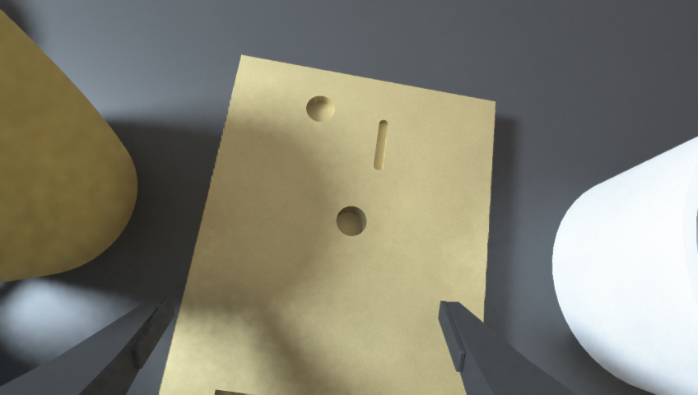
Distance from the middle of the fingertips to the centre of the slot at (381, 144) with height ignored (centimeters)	7
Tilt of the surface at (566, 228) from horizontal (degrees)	86
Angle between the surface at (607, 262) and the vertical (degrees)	4
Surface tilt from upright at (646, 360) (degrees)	4
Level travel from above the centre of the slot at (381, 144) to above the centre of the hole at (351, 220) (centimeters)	4
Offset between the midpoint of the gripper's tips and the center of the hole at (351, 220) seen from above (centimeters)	4
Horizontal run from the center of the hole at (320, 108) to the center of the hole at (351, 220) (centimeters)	5
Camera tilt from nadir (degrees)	15
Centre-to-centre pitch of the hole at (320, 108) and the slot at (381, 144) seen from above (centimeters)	3
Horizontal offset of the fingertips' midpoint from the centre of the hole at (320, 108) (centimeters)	8
